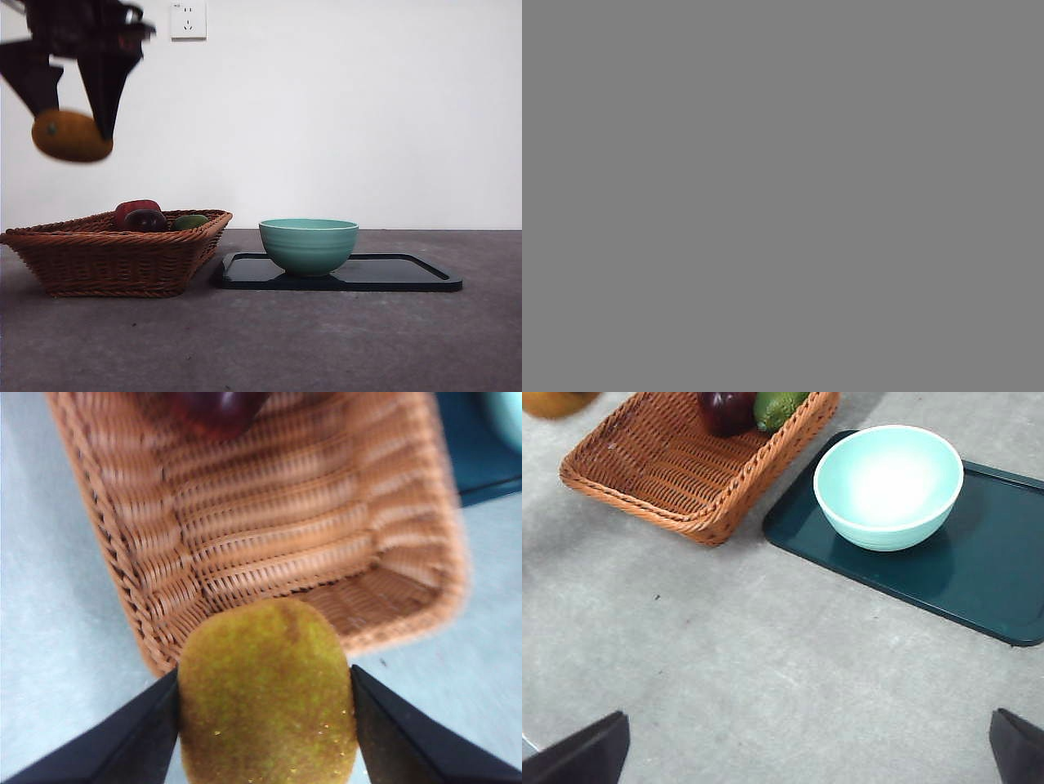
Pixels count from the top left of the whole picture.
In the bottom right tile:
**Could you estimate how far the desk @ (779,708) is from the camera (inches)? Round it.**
14 in

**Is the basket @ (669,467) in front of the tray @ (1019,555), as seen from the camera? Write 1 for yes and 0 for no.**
0

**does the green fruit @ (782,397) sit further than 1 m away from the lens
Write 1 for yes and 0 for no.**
0

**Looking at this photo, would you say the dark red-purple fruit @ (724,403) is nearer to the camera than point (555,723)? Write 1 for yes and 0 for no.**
0

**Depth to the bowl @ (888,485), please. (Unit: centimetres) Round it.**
45 cm

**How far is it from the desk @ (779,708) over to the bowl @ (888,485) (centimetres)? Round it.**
23 cm

